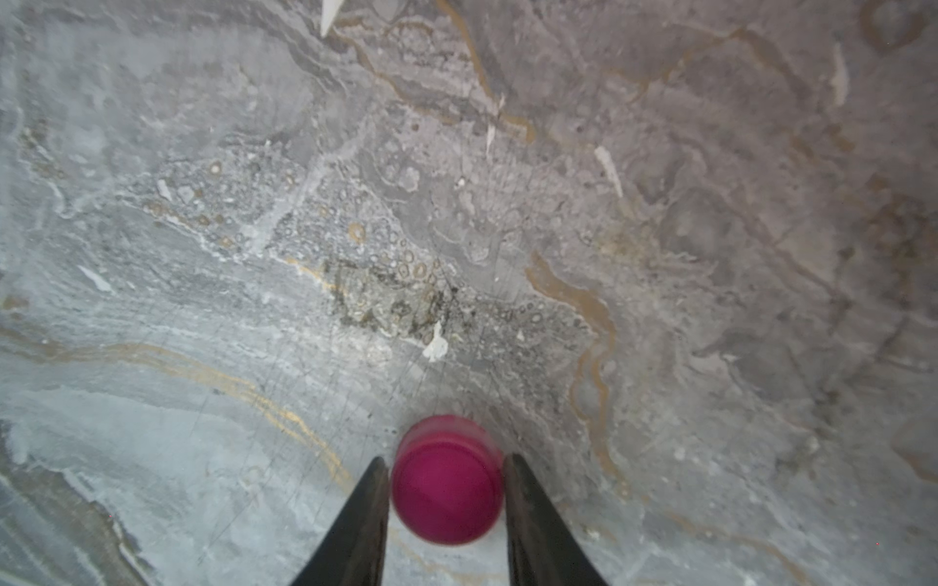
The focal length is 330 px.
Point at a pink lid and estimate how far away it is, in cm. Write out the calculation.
Pixel: (447, 460)
Endpoints: (391, 480), (501, 480)
Size in the image = 501 - 391 = 110 px
Physical size ≈ 3.0 cm
Distance = focal length · physical size / size in the image = 330 · 3.0 / 110 = 9.0 cm
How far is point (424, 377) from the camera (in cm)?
9.7
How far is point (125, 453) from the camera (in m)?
0.112
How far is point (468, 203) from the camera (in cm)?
8.9
